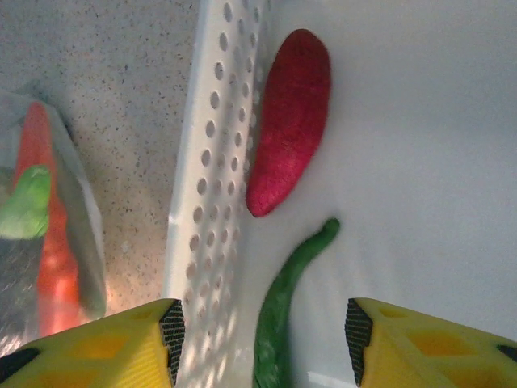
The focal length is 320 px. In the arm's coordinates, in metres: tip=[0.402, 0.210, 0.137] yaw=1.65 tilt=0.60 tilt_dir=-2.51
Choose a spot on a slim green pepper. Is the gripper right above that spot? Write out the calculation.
Slim green pepper: at (271, 367)
Going straight down, the gripper lands at: (326, 258)
Error right in the image ≈ -0.031 m
Error up in the image ≈ -0.065 m
Image right, in the arm's axes = (cos(yaw), sin(yaw)) = (cos(1.65), sin(1.65)) = (-0.079, 0.997)
Image up, in the arm's axes = (-sin(yaw), cos(yaw)) = (-0.997, -0.079)
Move = error right × image right + error up × image up = -0.031 × (-0.079, 0.997) + (-0.065) × (-0.997, -0.079) = (0.067, -0.026) m
New position = tip + move = (0.402, 0.210) + (0.067, -0.026) = (0.469, 0.184) m
Length of the move = √(0.067² + (-0.026)²) = 0.072 m
Lined up (within 0.02 m)? 0.072 ≥ 0.02, so no
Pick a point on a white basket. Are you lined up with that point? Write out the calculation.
White basket: at (414, 163)
Going straight down, the gripper lands at: (326, 258)
Error right in the image ≈ 0.053 m
Error up in the image ≈ 0.058 m
Image right, in the arm's axes = (cos(yaw), sin(yaw)) = (cos(1.65), sin(1.65)) = (-0.079, 0.997)
Image up, in the arm's axes = (-sin(yaw), cos(yaw)) = (-0.997, -0.079)
Move = error right × image right + error up × image up = 0.053 × (-0.079, 0.997) + 0.058 × (-0.997, -0.079) = (-0.062, 0.048) m
New position = tip + move = (0.402, 0.210) + (-0.062, 0.048) = (0.340, 0.258) m
Length of the move = √((-0.062)² + 0.048²) = 0.078 m
Lined up (within 0.02 m)? 0.078 ≥ 0.02, so no
